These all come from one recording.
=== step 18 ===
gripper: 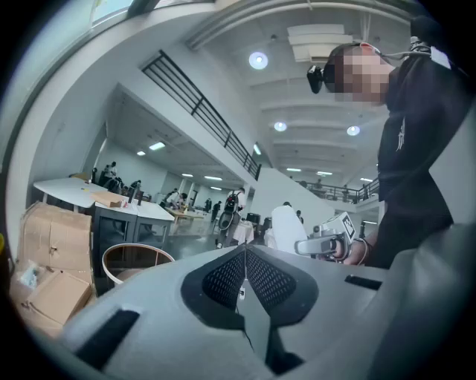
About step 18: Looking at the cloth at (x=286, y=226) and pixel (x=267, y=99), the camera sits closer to the cloth at (x=286, y=226).
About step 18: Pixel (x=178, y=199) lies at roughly 3.68m from the camera.
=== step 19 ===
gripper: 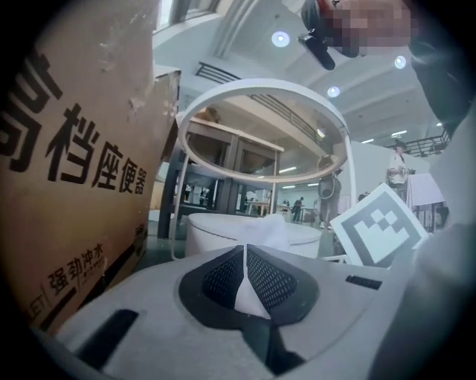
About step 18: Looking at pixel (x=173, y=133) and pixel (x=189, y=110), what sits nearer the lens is pixel (x=189, y=110).
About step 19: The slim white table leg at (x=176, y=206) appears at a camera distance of 0.38m.
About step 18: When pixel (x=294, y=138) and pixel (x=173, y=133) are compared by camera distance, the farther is pixel (x=294, y=138).
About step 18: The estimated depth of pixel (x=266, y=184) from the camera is 5.51m.
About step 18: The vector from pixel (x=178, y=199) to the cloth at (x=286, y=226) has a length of 4.17m.
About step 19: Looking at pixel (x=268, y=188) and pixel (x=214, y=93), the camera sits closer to pixel (x=214, y=93).
